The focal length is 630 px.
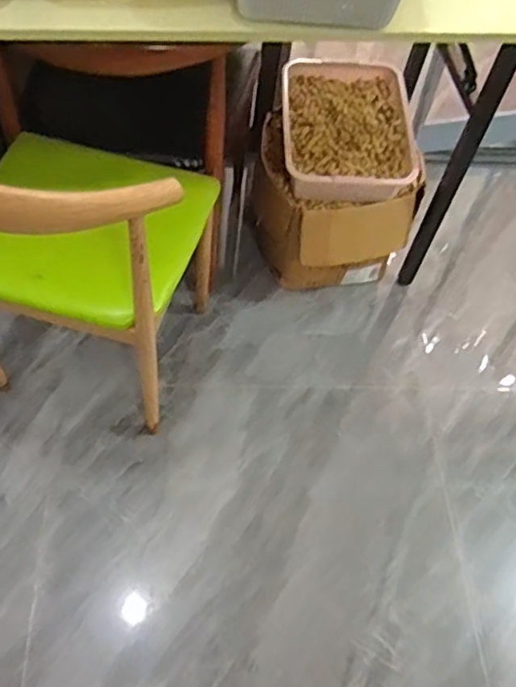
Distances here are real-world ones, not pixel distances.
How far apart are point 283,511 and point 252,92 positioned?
3.354 feet

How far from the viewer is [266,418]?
137.9 centimetres

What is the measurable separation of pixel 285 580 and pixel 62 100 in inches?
41.33

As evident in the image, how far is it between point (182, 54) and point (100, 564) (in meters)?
0.907

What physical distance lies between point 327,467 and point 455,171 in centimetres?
66.5

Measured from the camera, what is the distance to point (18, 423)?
4.347 ft

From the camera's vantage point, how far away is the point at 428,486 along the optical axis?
1365 millimetres

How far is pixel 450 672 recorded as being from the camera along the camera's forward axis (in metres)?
1.173

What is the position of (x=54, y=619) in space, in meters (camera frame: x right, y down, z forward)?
(-0.366, 0.494, 1.133)

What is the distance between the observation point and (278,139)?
53.56 inches

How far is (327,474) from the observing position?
52.92 inches

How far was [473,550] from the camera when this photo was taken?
1.305 m

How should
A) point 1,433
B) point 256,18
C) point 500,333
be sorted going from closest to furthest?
point 256,18, point 1,433, point 500,333

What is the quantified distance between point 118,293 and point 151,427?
383 mm

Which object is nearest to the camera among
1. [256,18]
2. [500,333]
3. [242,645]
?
[256,18]

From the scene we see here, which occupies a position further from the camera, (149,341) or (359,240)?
(359,240)

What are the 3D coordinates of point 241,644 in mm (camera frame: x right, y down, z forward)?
(-32, 540, 1161)

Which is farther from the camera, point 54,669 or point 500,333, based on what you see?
point 500,333

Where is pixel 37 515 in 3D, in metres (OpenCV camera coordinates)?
(-0.431, 0.336, 1.224)

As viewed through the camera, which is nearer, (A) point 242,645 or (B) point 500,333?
(A) point 242,645

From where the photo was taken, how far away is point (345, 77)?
1.436m

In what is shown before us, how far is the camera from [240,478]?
130.9 centimetres

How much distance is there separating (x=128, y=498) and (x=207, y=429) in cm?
21.5
